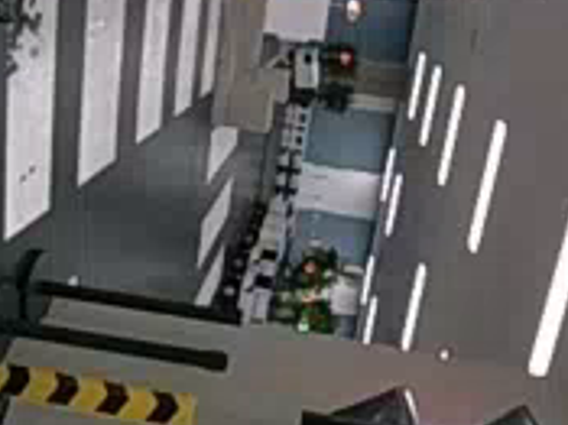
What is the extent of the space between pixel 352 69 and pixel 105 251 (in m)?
11.03

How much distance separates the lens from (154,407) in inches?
101.11

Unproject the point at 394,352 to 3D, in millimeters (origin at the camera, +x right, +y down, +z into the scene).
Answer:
(499, 635, 3221)

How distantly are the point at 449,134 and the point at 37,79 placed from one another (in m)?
6.88

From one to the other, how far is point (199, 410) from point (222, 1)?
4.51 metres

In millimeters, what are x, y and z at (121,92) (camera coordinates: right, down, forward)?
(-866, -642, 3725)

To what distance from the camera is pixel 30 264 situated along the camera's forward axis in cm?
285.9

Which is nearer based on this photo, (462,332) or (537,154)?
(537,154)

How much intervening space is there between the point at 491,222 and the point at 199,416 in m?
4.29

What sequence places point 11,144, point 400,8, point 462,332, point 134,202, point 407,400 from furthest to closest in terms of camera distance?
1. point 400,8
2. point 462,332
3. point 134,202
4. point 11,144
5. point 407,400

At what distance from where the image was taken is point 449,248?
7.79 m

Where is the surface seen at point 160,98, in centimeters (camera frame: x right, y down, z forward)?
(-81.4, -74.9, 460.9)

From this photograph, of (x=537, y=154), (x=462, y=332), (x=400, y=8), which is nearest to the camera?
(x=537, y=154)

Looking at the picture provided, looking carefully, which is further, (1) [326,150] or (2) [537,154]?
(1) [326,150]

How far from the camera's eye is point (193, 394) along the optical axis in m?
2.66

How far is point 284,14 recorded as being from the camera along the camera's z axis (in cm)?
862.1

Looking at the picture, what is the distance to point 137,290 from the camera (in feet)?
16.08

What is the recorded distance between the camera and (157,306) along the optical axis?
2909 mm

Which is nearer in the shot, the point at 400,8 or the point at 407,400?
the point at 407,400

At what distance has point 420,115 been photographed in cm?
1177.2

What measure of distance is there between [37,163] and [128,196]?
4.752 feet

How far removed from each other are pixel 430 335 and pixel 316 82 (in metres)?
7.15

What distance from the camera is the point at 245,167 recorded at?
402.49 inches
